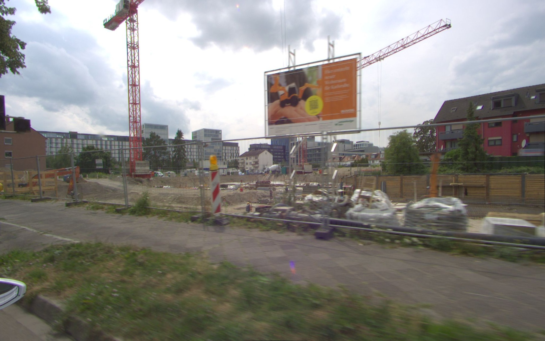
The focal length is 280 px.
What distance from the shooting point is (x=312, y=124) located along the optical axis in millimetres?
8452

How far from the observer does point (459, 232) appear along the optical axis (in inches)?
221

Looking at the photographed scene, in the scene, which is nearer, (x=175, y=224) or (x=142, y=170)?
(x=175, y=224)

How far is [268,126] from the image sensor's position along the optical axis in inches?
364

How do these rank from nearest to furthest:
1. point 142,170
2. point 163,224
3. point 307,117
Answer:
point 163,224 → point 307,117 → point 142,170

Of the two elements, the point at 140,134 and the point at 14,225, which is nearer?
the point at 14,225

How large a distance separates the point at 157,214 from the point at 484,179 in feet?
119

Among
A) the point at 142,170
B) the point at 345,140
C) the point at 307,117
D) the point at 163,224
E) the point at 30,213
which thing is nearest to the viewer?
the point at 345,140

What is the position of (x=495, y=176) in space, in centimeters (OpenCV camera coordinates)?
(2495, 13, 3128)

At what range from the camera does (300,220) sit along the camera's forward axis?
19.9 ft

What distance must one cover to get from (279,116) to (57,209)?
28.0 feet

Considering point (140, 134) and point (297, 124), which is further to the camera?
point (140, 134)

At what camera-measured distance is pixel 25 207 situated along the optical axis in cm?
1043

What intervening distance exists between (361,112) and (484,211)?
27.0 metres

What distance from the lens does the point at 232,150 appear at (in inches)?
266

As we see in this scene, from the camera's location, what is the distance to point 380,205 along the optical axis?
28.5 feet

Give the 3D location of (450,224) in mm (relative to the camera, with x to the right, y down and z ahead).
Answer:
(3629, 958, 5709)

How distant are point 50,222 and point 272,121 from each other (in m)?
6.84

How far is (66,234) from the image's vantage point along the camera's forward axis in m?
6.17

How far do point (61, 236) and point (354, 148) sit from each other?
6350 millimetres

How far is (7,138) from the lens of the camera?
59.9 metres

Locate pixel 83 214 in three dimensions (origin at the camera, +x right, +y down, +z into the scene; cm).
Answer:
(-581, 116, 855)

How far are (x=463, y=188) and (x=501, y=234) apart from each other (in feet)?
109
